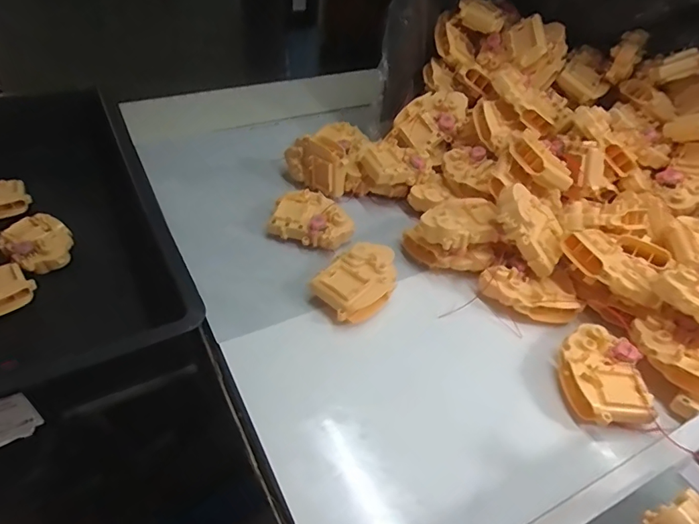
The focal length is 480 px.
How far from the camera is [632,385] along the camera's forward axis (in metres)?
0.42

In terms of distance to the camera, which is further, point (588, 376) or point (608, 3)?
point (608, 3)

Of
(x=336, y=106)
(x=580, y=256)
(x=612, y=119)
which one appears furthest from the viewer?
(x=336, y=106)

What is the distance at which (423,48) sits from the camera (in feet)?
2.19

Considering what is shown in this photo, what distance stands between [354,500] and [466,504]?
0.285 feet

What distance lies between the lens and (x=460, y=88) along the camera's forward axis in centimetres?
66.7

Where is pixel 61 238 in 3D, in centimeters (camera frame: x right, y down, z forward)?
(-36.4, -3.0, 59.5)

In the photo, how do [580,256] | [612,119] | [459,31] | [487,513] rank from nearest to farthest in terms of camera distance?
[487,513] → [580,256] → [612,119] → [459,31]

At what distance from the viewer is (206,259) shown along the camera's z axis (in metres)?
0.55

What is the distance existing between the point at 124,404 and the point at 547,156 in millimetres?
522

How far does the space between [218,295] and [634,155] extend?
0.53m

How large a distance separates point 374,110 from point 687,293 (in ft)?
1.50

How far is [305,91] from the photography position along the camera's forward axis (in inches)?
31.47

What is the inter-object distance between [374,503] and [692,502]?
210mm

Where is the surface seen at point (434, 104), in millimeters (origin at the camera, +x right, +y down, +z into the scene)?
(114, -212, 640)

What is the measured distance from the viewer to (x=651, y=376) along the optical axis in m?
0.44

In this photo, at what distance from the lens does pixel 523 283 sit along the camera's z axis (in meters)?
0.50

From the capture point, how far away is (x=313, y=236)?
539mm

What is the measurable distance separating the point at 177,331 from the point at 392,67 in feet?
1.47

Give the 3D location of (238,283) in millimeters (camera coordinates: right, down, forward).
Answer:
(-122, 23, 517)

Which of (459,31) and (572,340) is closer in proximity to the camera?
(572,340)

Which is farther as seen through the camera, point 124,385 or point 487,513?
point 124,385

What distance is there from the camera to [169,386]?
1.583ft
